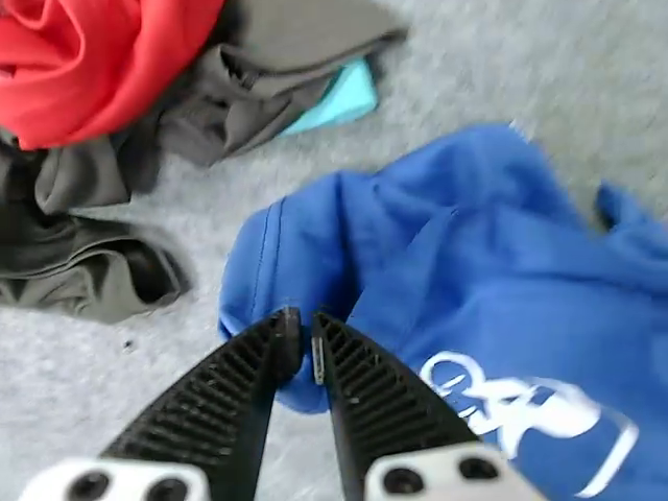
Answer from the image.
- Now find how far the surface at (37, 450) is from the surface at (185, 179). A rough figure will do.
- Around 0.19 metres.
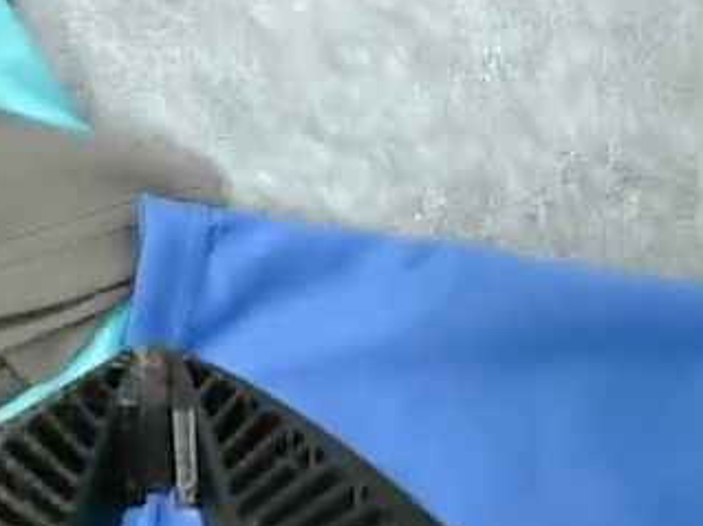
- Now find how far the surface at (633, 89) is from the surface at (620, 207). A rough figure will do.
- Around 0.03 metres.
